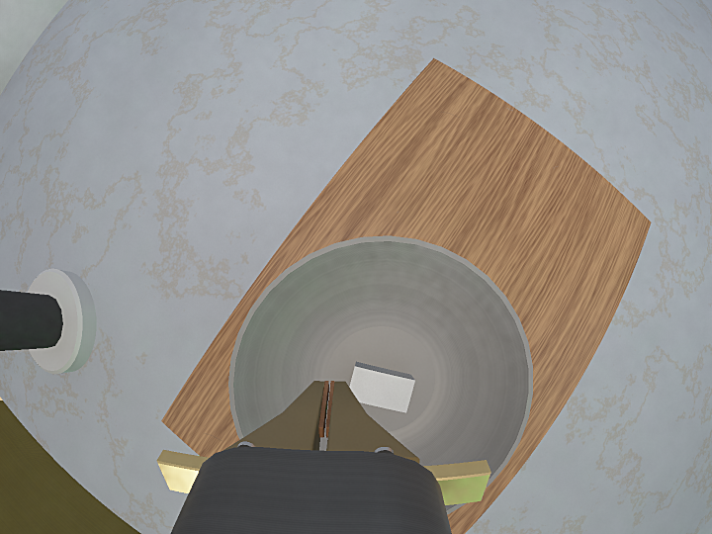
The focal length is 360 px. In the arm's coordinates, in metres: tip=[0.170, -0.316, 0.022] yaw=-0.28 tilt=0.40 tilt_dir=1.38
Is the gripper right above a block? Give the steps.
Block: at (382, 387)
Spot straight below the gripper: (344, 359)
Offset right in the image ~ 0.024 m
Offset up in the image ~ -0.014 m
Image right, in the arm's axes = (cos(yaw), sin(yaw)) = (cos(-0.28), sin(-0.28)) = (0.961, -0.276)
Image up, in the arm's axes = (-sin(yaw), cos(yaw)) = (0.276, 0.961)
Move = offset right * image right + offset up * image up = 0.024 * (0.961, -0.276) + (-0.014) * (0.276, 0.961) = (0.019, -0.020) m
New position = tip + move = (0.170, -0.316) + (0.019, -0.020) = (0.189, -0.336) m
Distance to move = sqrt(0.019**2 + (-0.020)**2) = 0.028 m
Lined up (within 0.02 m)? 0.028 >= 0.02, so no
